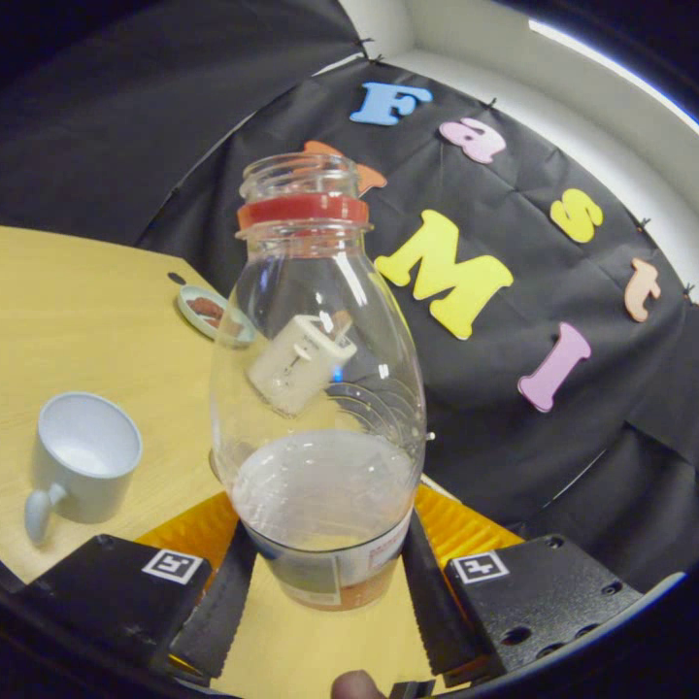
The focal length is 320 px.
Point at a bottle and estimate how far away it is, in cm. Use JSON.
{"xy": [316, 382], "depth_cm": 7.4}
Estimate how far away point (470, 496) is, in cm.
87.1
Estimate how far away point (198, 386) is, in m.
0.439
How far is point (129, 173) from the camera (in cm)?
68.9
